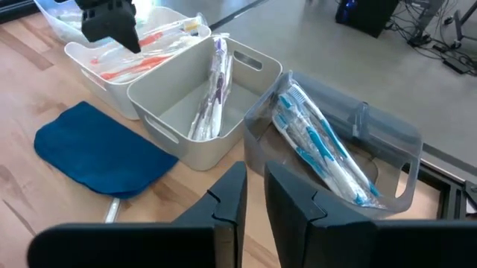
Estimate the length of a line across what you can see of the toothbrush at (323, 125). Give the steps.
True size ≈ 17.9 cm
Opposite edges: (291, 86), (379, 194)
Size in the image = √((379 - 291)² + (194 - 86)²) = 139 px
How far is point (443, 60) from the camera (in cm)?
218.0
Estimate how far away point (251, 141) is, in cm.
30.0
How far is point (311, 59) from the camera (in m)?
2.028
